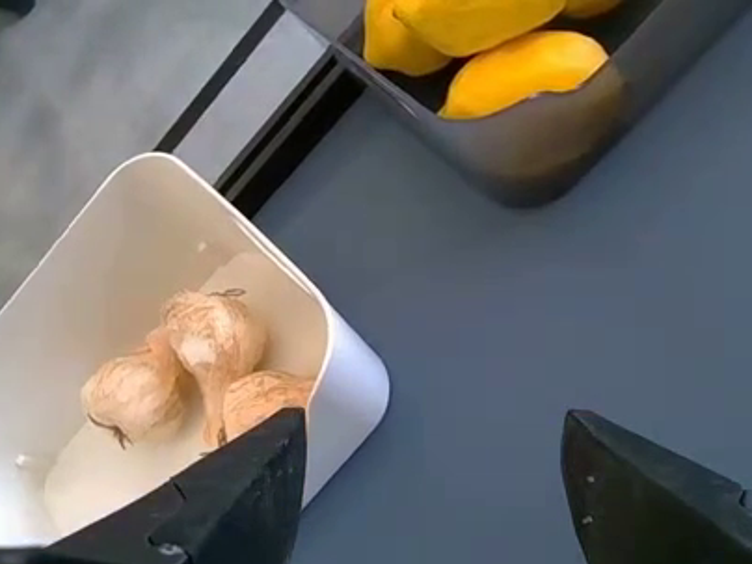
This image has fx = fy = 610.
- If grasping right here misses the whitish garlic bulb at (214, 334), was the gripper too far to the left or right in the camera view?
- right
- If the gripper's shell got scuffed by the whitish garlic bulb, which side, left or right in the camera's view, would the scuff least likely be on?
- right
